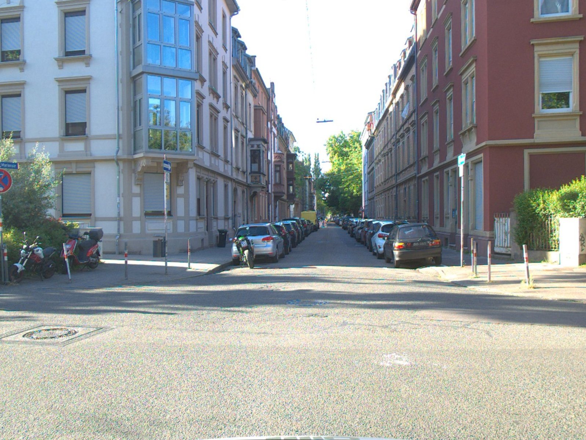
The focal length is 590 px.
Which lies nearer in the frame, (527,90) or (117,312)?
(117,312)

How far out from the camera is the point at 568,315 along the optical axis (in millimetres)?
9564

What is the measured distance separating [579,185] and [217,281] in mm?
10763

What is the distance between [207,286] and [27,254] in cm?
470

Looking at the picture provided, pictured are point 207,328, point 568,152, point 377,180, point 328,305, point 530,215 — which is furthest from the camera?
point 377,180

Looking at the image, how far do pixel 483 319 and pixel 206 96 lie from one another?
23.9 meters

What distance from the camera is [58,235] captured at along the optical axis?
1781cm

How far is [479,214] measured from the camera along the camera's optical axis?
24.1 m

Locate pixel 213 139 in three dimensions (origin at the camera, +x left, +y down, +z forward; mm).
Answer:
(4354, -4214, 32413)

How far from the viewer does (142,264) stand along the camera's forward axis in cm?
2110

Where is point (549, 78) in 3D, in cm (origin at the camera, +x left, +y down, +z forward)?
(-913, -480, 2120)

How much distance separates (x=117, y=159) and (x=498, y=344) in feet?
66.5

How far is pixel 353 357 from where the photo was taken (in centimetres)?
663

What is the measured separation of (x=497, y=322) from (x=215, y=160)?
25080 mm

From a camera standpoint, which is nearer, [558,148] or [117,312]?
[117,312]

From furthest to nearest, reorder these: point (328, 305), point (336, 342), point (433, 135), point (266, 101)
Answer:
point (266, 101)
point (433, 135)
point (328, 305)
point (336, 342)

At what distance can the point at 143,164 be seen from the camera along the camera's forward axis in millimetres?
24311

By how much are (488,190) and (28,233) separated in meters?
15.8

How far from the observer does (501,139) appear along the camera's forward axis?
21.4m

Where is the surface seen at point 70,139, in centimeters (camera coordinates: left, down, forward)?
(968, -332, 2548)

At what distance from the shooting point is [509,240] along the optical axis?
2066 centimetres

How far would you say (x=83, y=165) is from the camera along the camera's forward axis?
25.2 metres

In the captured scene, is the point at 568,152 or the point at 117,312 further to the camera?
the point at 568,152
